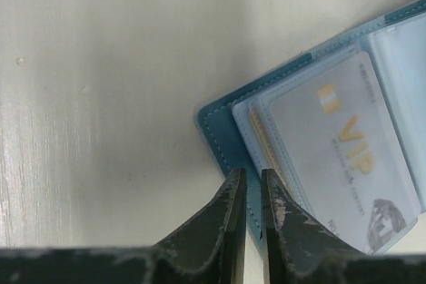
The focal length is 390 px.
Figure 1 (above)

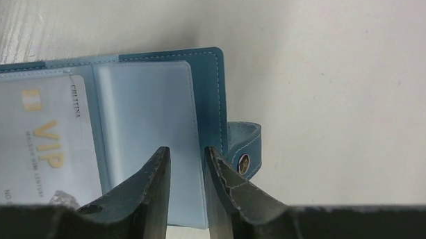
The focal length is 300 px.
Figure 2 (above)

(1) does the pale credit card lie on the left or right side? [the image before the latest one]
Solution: right
